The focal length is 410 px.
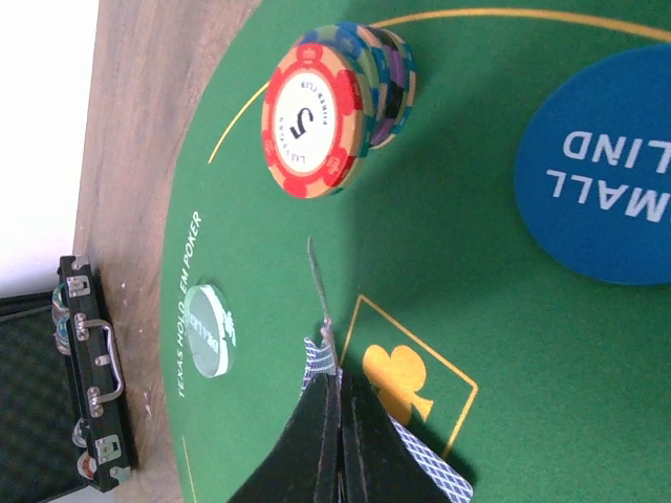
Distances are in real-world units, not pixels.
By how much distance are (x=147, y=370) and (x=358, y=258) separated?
352mm

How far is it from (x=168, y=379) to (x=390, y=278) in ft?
0.952

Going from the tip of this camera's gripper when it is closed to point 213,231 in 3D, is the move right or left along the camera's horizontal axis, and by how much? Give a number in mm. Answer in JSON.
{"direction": "left", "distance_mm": 77}

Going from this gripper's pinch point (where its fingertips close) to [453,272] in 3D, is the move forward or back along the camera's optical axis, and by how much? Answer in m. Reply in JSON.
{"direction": "forward", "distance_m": 0.031}

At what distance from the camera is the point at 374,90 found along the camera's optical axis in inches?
3.94

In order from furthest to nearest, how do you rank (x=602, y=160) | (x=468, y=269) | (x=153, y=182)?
(x=153, y=182)
(x=468, y=269)
(x=602, y=160)

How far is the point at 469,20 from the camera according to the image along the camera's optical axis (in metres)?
0.113

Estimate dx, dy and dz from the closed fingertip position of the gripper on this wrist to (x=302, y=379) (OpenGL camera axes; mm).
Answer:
(-16, -27, -101)

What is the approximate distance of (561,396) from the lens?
10.4cm

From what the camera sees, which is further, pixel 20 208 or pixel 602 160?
pixel 20 208

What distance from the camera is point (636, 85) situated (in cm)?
8.3

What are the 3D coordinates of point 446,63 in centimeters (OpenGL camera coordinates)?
(3.3, 5.6, -12.0)

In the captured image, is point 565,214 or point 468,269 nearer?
point 565,214

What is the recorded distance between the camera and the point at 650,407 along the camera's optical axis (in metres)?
0.090

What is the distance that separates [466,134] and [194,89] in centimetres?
20.6

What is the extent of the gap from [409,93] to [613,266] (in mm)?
75

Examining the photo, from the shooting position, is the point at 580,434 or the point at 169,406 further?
the point at 169,406

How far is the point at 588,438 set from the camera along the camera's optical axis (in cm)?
10.0

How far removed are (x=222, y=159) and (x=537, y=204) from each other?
0.183 m

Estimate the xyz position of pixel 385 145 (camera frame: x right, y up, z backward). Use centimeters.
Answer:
(1.8, 3.7, -14.1)

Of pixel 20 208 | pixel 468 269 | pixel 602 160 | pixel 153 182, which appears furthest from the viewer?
pixel 20 208

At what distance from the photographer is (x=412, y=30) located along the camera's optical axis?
0.128m

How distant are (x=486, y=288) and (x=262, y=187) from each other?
0.417 ft

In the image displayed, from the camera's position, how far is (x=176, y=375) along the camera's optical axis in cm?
34.1

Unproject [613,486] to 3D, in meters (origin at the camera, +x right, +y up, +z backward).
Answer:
(0.067, -0.056, -0.097)

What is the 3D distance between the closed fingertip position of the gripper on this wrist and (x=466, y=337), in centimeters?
4.9

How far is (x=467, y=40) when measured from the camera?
4.50 inches
